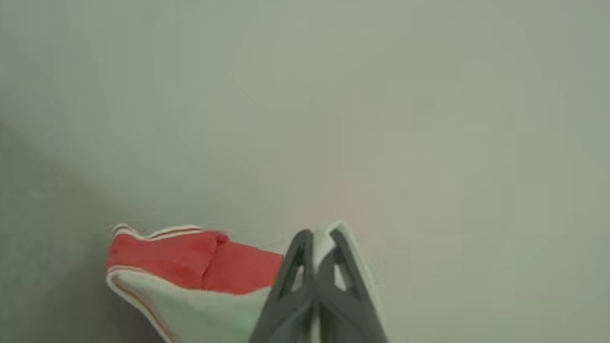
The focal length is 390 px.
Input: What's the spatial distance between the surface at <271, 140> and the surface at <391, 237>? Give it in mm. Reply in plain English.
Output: Going straight from the surface at <271, 140> to the surface at <391, 237> covers 216 mm.
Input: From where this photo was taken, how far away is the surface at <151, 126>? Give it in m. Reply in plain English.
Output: Relative to the camera, the surface at <151, 126> sits at a depth of 0.424 m.
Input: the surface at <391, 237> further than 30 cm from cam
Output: Yes
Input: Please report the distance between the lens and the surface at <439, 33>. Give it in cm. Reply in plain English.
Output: From the viewpoint of this photo, the surface at <439, 33> is 45.8 cm away.
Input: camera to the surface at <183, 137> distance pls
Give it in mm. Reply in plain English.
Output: In this image, the depth of the surface at <183, 137> is roughly 435 mm.
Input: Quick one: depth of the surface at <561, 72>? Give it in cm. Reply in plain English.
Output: The distance from the camera to the surface at <561, 72> is 48.9 cm.
